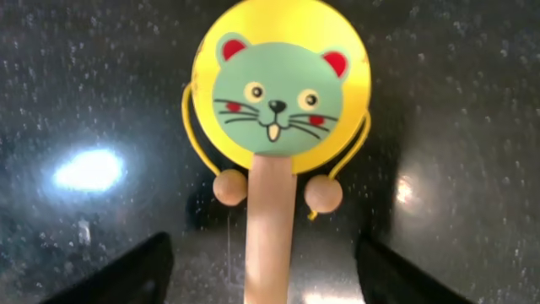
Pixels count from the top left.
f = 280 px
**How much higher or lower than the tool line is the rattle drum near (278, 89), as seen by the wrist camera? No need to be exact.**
up 5 centimetres

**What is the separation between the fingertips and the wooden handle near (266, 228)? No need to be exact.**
2 centimetres

